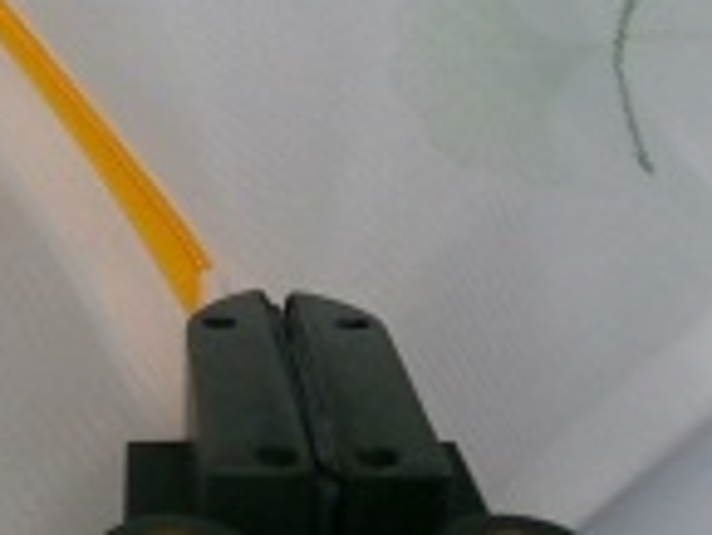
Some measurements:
Query: Give me the range from the camera to the spot at pixel x=562, y=61. (in centimetres) Return JSON.
Result: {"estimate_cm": 17.5}
Query: How far apart, point to point, are the spot at pixel x=537, y=110 and the spot at pixel x=596, y=341 (centimetres)? Return JSON.
Result: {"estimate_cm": 3.8}
Query: Estimate how far from the lens the spot at pixel x=243, y=26 is. (in centimetres) Return JSON.
Result: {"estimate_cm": 18.0}
Query: I need the actual distance from the spot at pixel x=66, y=242 to the spot at pixel x=518, y=95, not the on-screen one. (in centimetres) Return JSON.
Result: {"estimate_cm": 7.4}
Query: Not the pixel distance, the real one: how far is the spot at pixel x=12, y=282 from the spot at pixel x=562, y=61 (centimetres)? Return JSON.
Result: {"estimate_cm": 9.2}
Query: Where along the depth axis is the spot at pixel x=518, y=95, counting from the camera (centimetres)? Return JSON.
Result: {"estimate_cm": 17.3}
